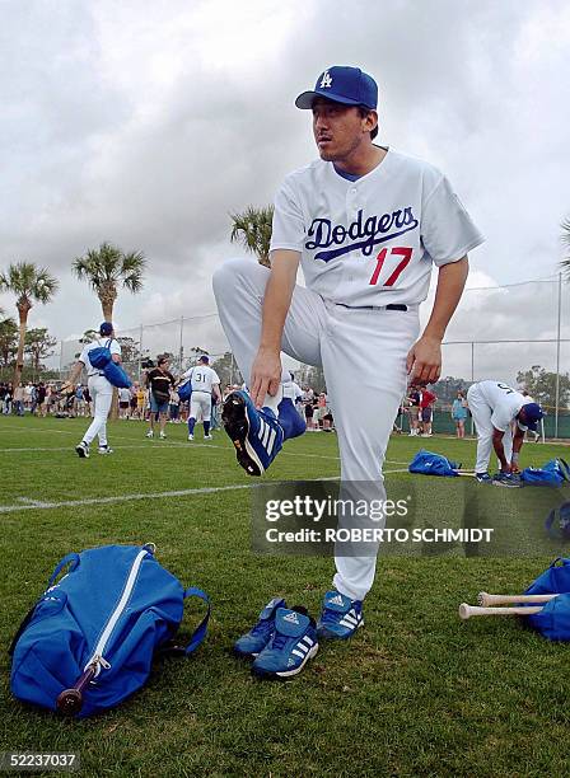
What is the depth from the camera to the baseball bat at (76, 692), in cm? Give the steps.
Edge pixels: (92, 663), (70, 715)
Physical size across the view ≈ 17.1 cm
Size in pixels = √((92 - 70)² + (715 - 663)²) = 56 px
Focal length ≈ 620 px
Distance from the camera = focal length · physical size / size in pixels = 620 · 17.1 / 56 = 189.3 cm
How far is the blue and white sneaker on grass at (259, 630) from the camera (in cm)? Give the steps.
Edge pixels: (284, 599), (238, 655)
Physical size across the view ≈ 29.6 cm
Size in pixels = √((284 - 238)² + (655 - 599)²) = 72 px
Distance from the camera = focal length · physical size / size in pixels = 620 · 29.6 / 72 = 254.9 cm
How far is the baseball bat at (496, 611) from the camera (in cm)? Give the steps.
Edge pixels: (458, 611), (540, 611)
Physical size across the view ≈ 37.4 cm
Size in pixels = 540 - 458 = 82 px
Distance from the camera = focal length · physical size / size in pixels = 620 · 37.4 / 82 = 282.8 cm
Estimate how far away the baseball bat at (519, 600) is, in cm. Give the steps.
Edge pixels: (477, 597), (556, 597)
Physical size across the view ≈ 37.6 cm
Size in pixels = 556 - 477 = 79 px
Distance from the camera = focal length · physical size / size in pixels = 620 · 37.6 / 79 = 295.1 cm
